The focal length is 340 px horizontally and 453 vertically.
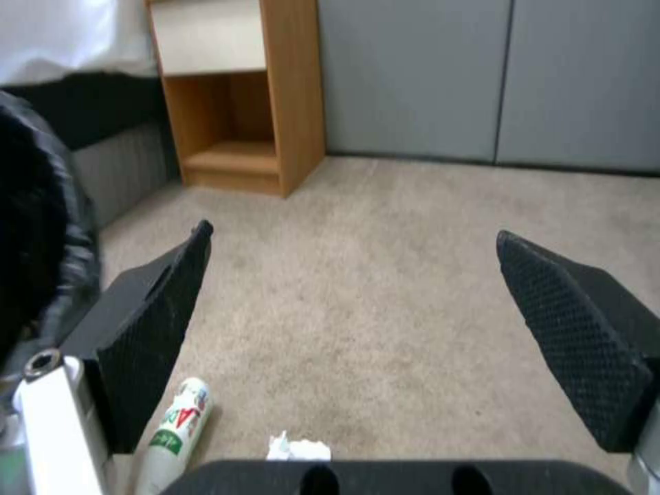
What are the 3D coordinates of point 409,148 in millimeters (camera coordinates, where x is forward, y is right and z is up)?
(1105, 256, 231)

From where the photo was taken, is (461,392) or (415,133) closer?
(461,392)

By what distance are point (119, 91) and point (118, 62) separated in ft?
0.231

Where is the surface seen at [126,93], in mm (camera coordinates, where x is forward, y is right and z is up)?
(937, -570, 311)

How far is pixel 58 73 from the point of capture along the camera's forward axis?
0.760 meters

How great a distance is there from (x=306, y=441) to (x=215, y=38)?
2.592 ft

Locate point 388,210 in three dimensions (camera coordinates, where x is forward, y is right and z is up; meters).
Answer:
(0.836, 0.141, 0.060)

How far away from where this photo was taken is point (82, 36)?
0.794 meters

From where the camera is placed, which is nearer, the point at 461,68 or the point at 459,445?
the point at 459,445

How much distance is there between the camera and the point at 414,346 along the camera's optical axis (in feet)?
1.619

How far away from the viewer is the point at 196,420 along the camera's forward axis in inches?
16.14

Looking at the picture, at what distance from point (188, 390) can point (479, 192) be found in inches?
29.48

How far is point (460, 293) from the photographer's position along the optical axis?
1.875 feet

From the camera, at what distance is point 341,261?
26.67 inches

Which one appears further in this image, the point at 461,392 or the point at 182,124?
the point at 182,124

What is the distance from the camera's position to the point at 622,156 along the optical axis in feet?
2.863

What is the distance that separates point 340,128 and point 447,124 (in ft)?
1.171

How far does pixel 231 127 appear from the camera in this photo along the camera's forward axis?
49.76 inches

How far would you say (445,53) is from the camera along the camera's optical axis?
975 millimetres

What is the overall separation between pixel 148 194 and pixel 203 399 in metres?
0.790

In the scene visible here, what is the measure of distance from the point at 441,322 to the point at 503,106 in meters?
0.652
